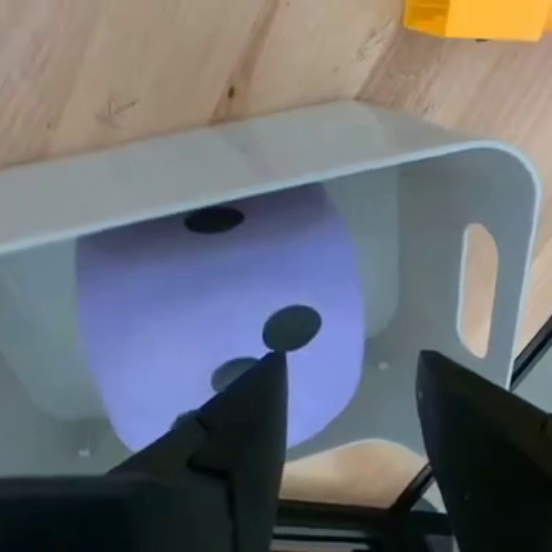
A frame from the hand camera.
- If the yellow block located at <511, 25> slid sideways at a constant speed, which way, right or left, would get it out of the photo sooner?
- Right.
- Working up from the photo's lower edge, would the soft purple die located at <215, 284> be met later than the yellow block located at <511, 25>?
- No.
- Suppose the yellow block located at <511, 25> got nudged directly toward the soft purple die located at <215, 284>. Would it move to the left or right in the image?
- Left.
